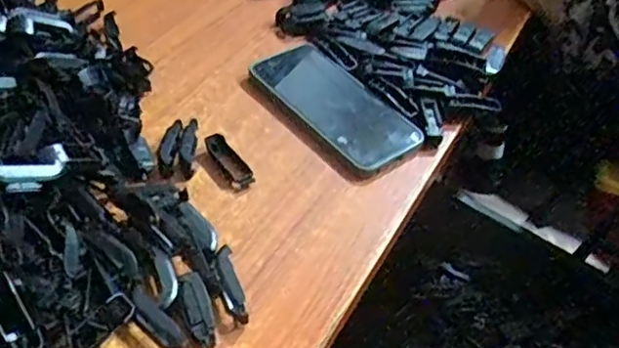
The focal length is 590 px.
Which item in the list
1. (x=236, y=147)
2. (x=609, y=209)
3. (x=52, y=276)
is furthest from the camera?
(x=609, y=209)

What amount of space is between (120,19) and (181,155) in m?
0.218

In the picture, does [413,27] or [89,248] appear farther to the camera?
[413,27]

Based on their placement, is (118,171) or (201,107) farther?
(201,107)

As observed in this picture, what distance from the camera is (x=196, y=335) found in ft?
1.178

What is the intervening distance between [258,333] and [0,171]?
0.605 feet

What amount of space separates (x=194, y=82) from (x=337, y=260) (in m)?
0.231

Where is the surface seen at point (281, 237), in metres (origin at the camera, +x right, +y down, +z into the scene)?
(-0.020, 0.046, 0.435)

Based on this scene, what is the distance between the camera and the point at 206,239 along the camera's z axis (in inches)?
16.10

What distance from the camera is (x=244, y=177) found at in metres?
0.466

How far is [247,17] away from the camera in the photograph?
24.98 inches

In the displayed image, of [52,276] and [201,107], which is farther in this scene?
[201,107]

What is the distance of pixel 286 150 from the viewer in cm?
49.8

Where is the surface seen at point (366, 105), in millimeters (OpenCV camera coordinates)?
(51, -61, 526)

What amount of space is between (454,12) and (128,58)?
0.400 m

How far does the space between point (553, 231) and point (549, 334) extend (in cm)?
47.8

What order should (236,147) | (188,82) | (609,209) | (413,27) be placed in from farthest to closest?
1. (609,209)
2. (413,27)
3. (188,82)
4. (236,147)

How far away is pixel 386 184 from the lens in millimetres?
484

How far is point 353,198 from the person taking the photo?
1.522 ft

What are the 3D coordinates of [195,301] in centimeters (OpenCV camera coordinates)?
(-7.1, 8.0, 37.2)

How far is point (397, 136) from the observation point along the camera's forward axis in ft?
1.661

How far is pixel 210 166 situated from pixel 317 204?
0.299 ft

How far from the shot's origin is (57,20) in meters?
0.538
